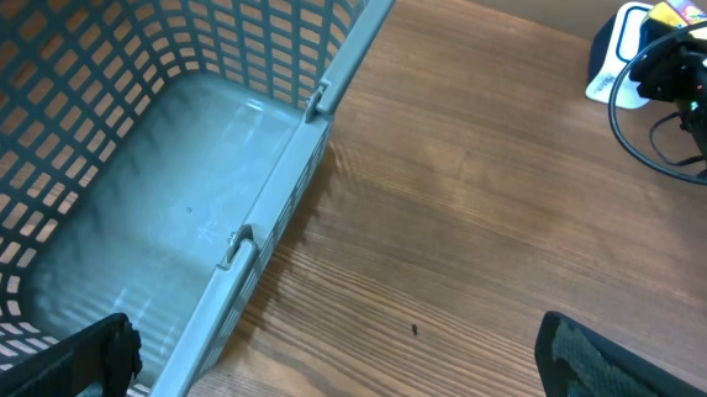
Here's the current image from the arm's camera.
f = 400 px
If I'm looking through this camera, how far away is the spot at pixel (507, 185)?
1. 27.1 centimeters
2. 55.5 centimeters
2.
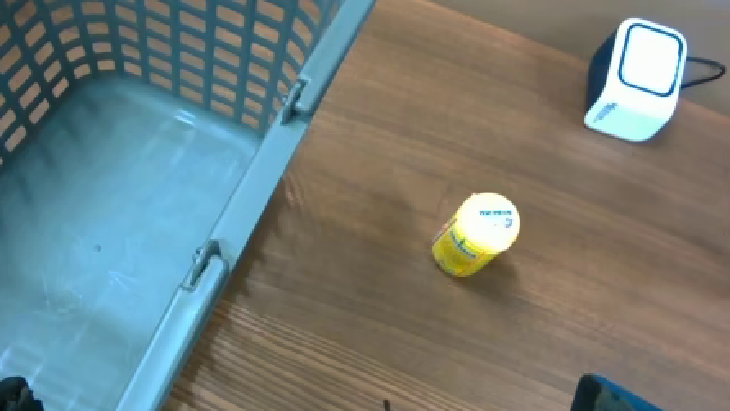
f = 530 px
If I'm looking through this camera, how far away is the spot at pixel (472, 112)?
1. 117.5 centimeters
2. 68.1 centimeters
2.
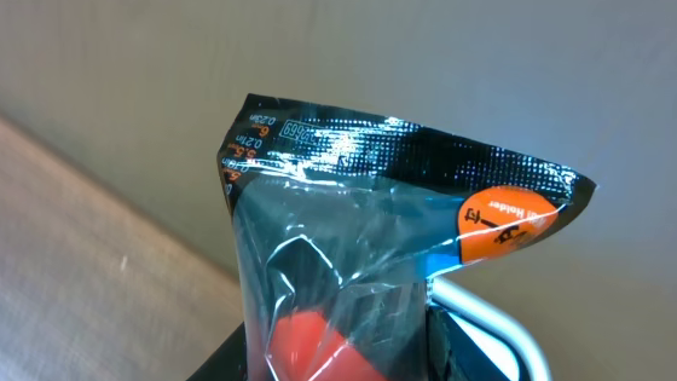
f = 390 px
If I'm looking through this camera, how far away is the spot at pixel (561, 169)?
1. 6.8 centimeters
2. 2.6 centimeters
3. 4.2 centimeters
1.
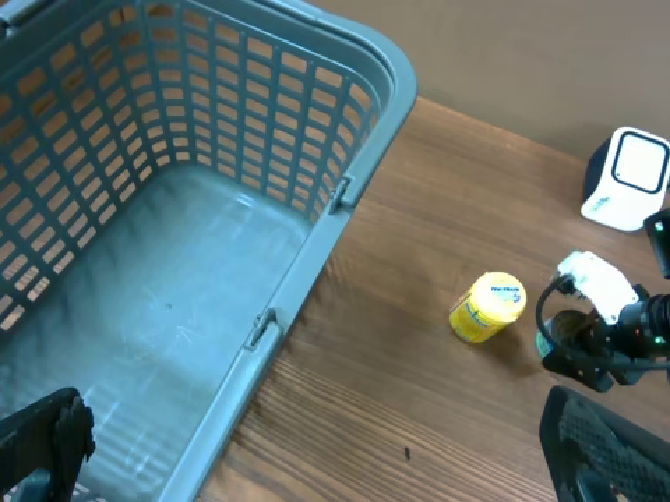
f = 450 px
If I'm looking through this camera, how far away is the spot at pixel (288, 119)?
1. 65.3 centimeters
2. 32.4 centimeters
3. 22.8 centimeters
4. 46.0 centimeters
4.
